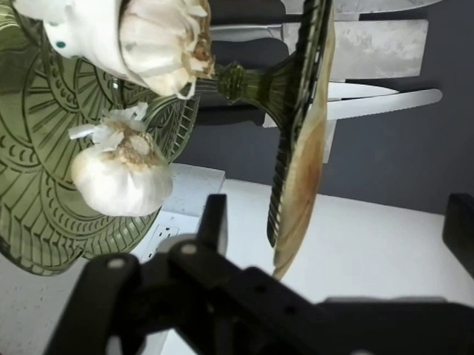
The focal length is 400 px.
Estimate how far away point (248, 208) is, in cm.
66.8
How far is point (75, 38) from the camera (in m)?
0.176
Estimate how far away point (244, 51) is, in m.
0.538
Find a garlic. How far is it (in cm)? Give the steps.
Location: (121, 178)
Edges: (73, 182), (160, 151)
Size in the image = √((160 - 73)² + (182 - 151)²) = 92 px
Physical size ≈ 4.8 cm
Depth = focal length × physical size / size in the image = 400 × 4.8 / 92 = 20.9 cm
